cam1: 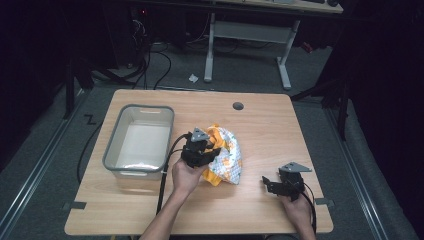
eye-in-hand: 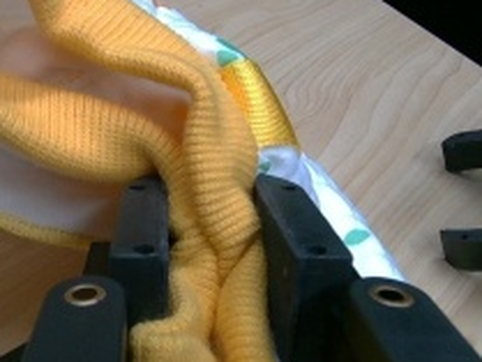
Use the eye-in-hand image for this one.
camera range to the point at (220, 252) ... 9.5 cm.
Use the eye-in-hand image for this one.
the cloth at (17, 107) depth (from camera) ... 9.4 cm.
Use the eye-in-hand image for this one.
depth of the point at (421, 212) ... 29.4 cm.
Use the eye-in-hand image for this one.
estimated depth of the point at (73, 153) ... 10.1 cm.
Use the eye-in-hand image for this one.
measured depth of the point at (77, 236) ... 12.9 cm.
